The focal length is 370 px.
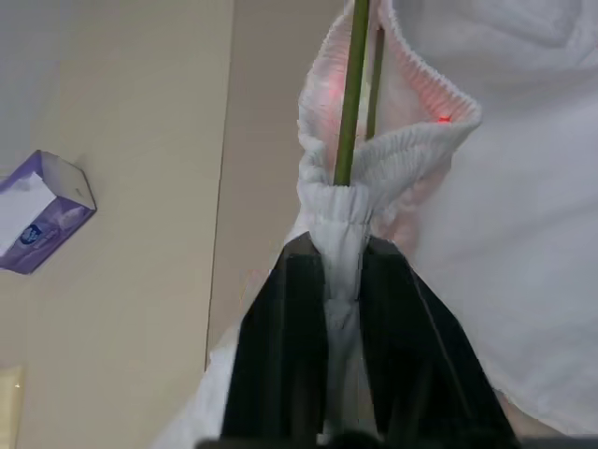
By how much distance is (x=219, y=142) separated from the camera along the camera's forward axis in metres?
0.38

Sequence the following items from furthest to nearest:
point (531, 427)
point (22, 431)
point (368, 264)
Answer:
point (22, 431), point (531, 427), point (368, 264)

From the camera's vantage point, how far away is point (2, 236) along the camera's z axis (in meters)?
0.38

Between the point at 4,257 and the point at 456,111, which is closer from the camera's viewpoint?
the point at 456,111

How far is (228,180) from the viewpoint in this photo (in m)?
0.35

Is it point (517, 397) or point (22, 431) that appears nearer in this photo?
point (517, 397)

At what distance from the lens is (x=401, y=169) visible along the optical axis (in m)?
0.10

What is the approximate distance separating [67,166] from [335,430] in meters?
0.47

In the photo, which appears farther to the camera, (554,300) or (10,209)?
(10,209)

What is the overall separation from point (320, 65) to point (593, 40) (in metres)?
0.22

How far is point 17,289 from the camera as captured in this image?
438 millimetres

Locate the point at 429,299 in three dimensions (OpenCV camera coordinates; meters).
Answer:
(0.024, 0.013, 0.068)

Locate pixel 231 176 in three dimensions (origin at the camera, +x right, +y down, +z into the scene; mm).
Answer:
(-64, -49, 352)

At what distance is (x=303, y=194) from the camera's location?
0.274 ft

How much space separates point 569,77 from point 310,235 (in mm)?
268

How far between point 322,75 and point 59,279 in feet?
1.37

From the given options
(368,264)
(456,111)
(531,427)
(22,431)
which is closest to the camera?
(368,264)

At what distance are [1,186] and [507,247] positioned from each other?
18.83 inches

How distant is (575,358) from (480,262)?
0.07 meters

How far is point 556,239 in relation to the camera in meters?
0.21

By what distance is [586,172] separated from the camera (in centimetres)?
22.1

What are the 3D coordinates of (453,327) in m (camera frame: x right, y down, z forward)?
(0.028, 0.018, 0.066)

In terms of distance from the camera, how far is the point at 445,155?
0.10 metres
